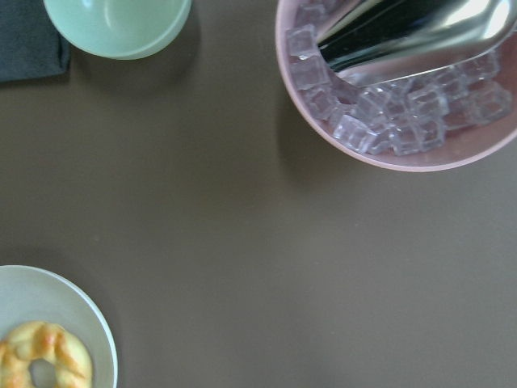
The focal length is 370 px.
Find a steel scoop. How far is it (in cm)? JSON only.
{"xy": [374, 40], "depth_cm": 27.3}
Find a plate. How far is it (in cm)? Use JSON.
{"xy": [35, 294], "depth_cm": 37.8}
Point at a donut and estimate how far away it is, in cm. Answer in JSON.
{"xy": [36, 339], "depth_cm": 36.6}
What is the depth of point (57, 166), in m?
0.383
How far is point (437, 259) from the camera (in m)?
0.354
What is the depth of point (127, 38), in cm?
36.5
